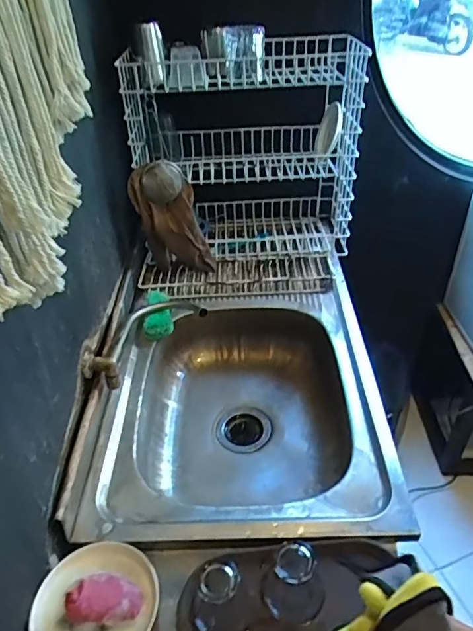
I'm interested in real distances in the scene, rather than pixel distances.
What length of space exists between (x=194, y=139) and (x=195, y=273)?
0.337 m

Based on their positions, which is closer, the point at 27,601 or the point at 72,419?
the point at 27,601

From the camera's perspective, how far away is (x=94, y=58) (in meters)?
0.875

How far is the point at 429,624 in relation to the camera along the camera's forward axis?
34.9 centimetres

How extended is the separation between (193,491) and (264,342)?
1.255ft

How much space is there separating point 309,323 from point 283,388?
0.497ft

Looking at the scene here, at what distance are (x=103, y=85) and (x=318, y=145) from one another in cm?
54.4

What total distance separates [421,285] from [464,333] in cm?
22.7

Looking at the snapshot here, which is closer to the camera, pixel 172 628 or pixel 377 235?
pixel 172 628

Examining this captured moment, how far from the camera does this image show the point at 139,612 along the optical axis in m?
0.593

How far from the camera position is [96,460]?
2.541 feet

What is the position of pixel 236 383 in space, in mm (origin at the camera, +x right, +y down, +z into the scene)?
(-1, 149, 1070)

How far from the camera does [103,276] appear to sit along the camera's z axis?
937 millimetres

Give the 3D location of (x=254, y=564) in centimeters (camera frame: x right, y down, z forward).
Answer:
(2.3, 32.9, 64.4)

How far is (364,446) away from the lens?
2.585 feet

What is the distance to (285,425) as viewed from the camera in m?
0.984

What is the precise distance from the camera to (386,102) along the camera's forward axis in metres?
1.091

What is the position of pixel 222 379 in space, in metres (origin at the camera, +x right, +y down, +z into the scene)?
(-0.030, 0.143, 1.079)

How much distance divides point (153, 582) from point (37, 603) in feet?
0.453

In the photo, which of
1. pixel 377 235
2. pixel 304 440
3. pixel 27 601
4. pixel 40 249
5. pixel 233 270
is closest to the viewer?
pixel 40 249

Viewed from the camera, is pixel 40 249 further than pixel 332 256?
No

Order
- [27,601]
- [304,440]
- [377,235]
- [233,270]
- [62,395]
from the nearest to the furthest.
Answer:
[27,601]
[62,395]
[304,440]
[233,270]
[377,235]

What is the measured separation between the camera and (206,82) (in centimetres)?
94.6
